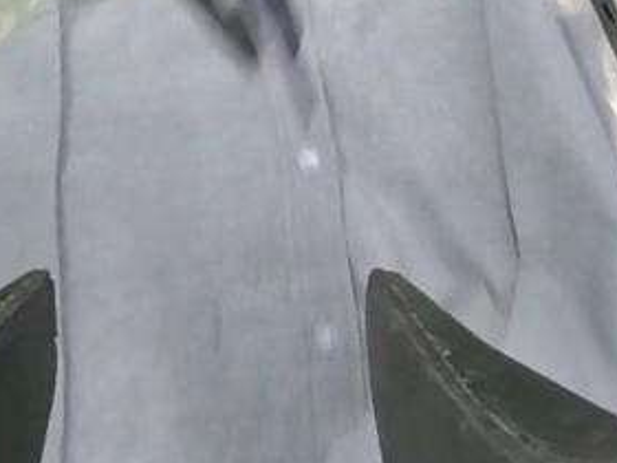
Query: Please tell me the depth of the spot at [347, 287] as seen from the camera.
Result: Roughly 0.406 metres
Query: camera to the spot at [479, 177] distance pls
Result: Roughly 0.412 metres
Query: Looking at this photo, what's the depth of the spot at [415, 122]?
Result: Roughly 0.431 metres
